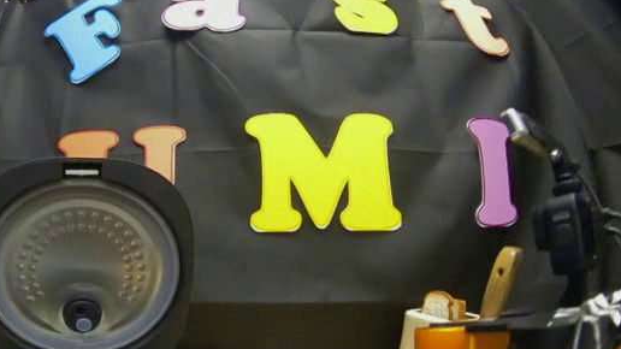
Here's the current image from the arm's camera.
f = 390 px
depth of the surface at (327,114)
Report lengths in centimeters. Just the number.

87.1

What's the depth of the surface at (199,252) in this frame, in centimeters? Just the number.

75.3

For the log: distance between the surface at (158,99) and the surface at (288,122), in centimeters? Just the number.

30.9

